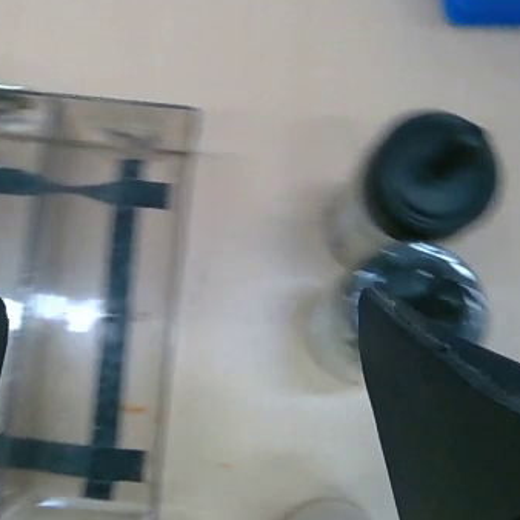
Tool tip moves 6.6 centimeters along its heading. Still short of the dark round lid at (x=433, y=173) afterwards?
Yes
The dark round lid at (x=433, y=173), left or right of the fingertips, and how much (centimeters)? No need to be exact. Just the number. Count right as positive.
11
